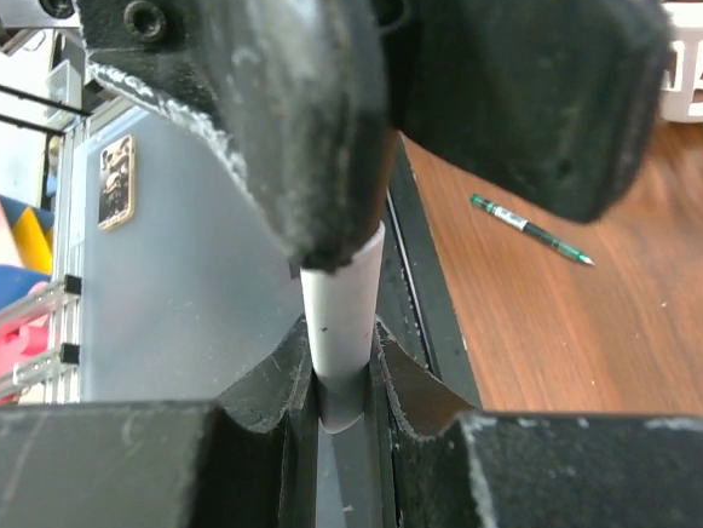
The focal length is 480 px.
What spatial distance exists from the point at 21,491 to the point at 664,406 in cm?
40.6

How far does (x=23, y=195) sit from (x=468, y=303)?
2744 mm

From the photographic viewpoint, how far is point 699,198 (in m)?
0.365

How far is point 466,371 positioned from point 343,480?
154 mm

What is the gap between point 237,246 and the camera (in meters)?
0.594

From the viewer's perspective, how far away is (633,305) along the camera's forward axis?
36.8 cm

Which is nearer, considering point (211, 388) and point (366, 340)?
point (366, 340)

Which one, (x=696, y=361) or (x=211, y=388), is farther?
(x=211, y=388)

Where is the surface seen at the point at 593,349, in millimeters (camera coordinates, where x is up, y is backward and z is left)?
(-67, -373, -190)

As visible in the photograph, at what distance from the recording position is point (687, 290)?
0.353 metres

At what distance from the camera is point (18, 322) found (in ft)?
2.661

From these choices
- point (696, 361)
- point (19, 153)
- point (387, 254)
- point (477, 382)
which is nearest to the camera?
point (696, 361)

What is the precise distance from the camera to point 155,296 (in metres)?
0.646

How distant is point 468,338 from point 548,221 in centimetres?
12.4

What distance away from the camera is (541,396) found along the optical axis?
383mm

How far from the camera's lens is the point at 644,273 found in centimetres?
37.0

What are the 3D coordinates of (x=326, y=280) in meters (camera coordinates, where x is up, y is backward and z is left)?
(-0.003, -0.095, 0.005)

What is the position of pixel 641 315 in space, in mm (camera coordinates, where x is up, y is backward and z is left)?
(-39, -364, -223)

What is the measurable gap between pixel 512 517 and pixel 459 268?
16.76 inches

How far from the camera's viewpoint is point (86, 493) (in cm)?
3.1

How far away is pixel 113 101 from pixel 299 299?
60.0cm

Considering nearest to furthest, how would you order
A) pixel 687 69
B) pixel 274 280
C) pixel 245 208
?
pixel 687 69 → pixel 274 280 → pixel 245 208
